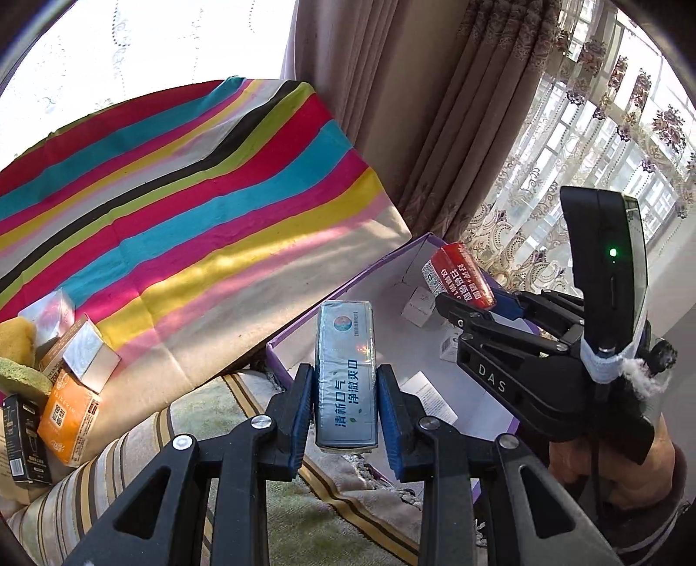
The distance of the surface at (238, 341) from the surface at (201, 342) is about 3.5 centimeters.
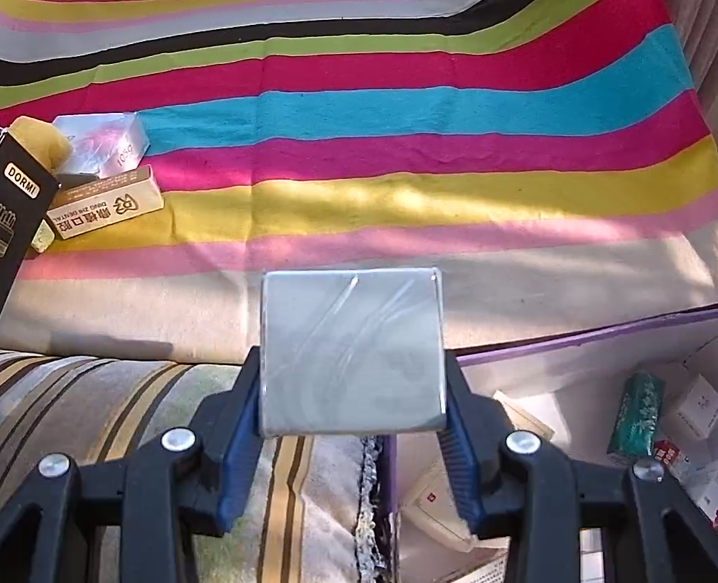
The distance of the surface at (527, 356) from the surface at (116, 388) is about 20.6 centimeters.
